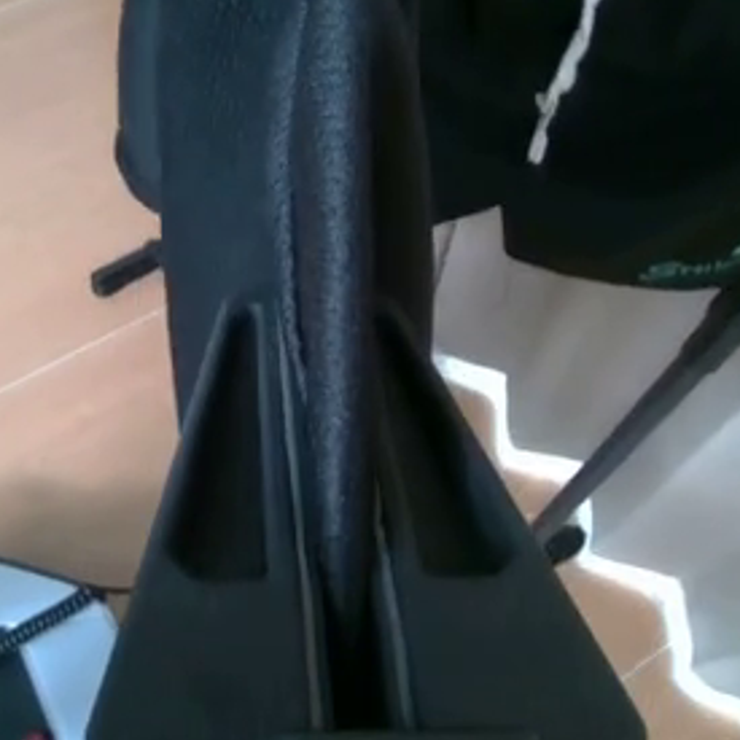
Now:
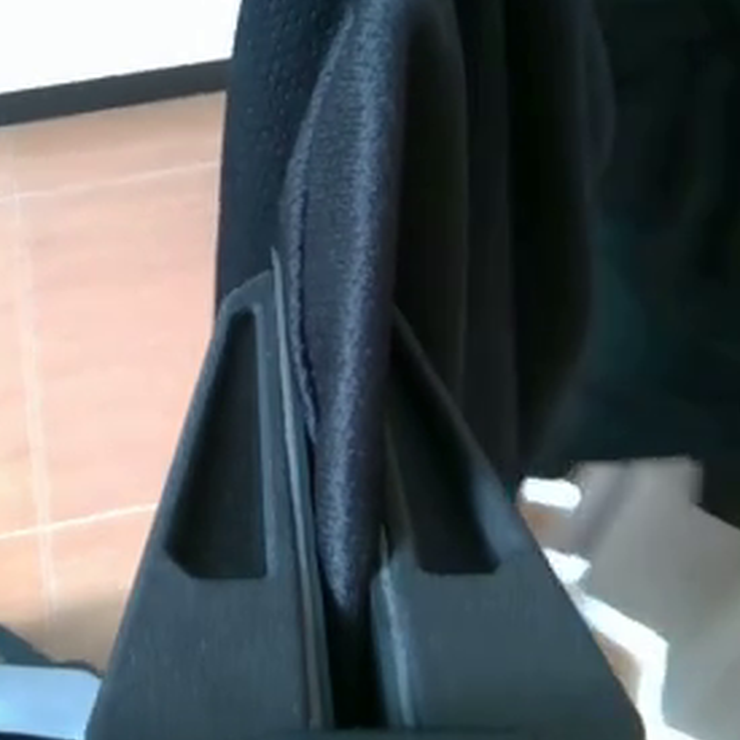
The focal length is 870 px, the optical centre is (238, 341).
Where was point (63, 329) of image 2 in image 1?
out of view
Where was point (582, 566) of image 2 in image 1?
hidden
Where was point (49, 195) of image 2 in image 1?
out of view
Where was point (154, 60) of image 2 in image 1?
out of view
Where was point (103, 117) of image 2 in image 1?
out of view
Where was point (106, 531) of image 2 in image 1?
out of view
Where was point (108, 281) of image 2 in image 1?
out of view
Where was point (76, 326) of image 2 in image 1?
out of view
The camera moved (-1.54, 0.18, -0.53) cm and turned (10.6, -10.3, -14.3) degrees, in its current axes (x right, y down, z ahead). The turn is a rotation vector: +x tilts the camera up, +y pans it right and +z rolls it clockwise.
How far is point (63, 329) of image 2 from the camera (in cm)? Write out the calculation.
In image 1: out of view, so can't triangulate
Depth: about 157.9 cm
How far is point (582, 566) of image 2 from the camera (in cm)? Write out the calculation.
In image 1: hidden, so can't triangulate
Depth: about 120.0 cm
